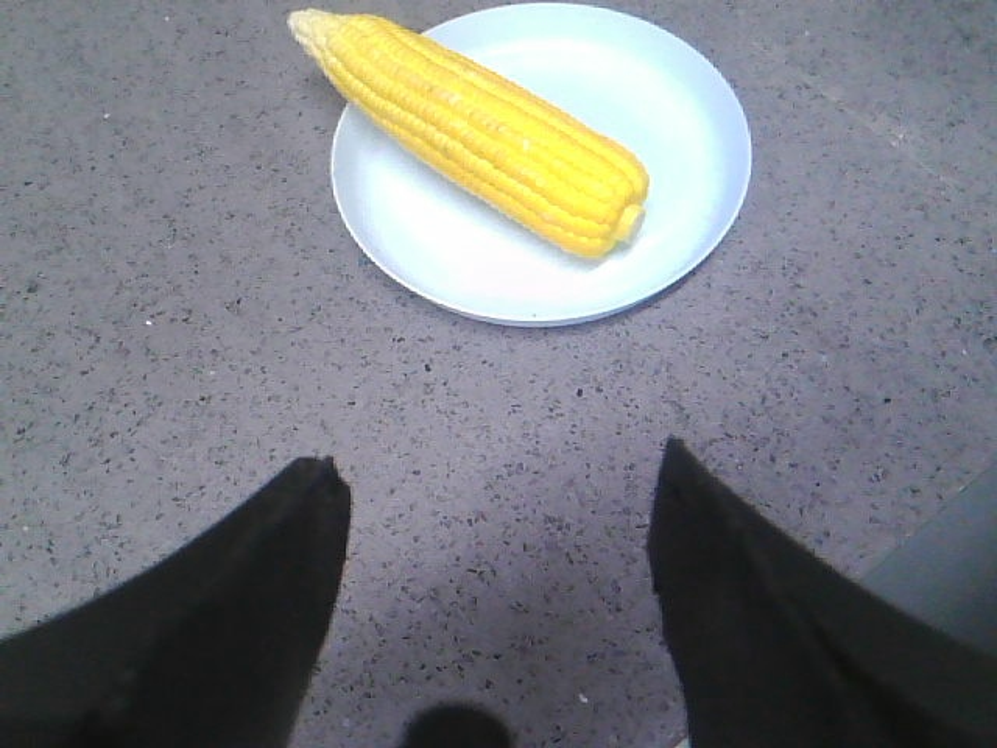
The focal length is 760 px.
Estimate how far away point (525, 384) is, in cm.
30.3
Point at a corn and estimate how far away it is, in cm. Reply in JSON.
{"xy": [517, 151], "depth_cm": 29.8}
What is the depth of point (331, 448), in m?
0.294
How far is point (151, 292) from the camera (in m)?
0.336
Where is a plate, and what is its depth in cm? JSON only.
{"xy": [608, 66], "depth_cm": 37.9}
